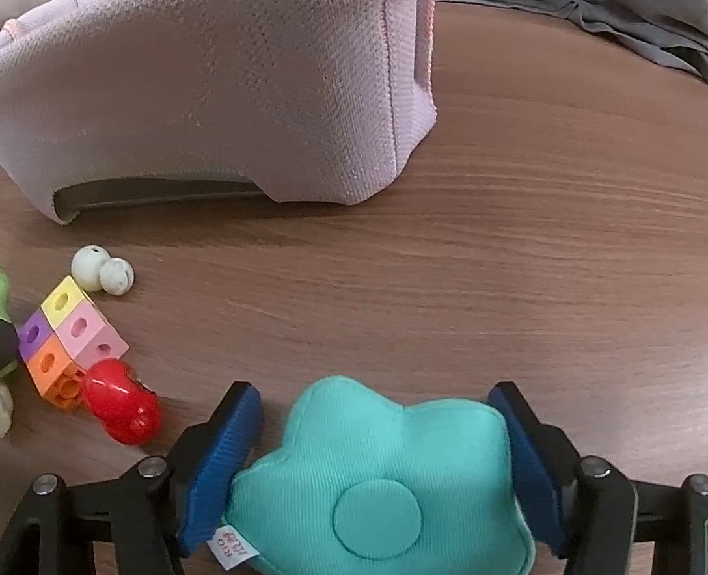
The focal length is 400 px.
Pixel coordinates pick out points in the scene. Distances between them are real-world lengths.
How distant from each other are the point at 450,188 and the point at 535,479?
0.441ft

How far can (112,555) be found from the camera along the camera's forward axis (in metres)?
0.094

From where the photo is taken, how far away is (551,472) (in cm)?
7.1

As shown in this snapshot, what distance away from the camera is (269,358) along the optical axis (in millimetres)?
134

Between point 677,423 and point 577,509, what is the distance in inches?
3.27

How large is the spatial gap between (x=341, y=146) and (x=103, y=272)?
11.0cm

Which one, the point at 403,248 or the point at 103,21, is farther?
the point at 403,248

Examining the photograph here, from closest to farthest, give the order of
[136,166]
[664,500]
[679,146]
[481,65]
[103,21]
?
[664,500] < [103,21] < [136,166] < [679,146] < [481,65]

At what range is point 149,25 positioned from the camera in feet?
0.284

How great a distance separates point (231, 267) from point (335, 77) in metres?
0.085

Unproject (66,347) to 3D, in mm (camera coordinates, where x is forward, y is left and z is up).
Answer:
(119, 107, -23)

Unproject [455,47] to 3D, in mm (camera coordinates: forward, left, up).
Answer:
(275, -81, 195)

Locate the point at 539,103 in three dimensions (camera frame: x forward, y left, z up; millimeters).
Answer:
(220, -119, 119)

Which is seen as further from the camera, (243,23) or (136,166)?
(136,166)

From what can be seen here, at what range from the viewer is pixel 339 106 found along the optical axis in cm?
12.2

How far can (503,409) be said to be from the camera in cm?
10.0

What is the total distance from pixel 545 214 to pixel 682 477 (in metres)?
0.126

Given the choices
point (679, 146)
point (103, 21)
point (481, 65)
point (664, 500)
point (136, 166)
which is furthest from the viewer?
point (481, 65)

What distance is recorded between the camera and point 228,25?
0.090 meters

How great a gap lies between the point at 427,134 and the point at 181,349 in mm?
160

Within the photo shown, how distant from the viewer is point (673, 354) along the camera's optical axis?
0.391ft

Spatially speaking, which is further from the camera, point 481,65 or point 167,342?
point 481,65

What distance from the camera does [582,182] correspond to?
0.175 m
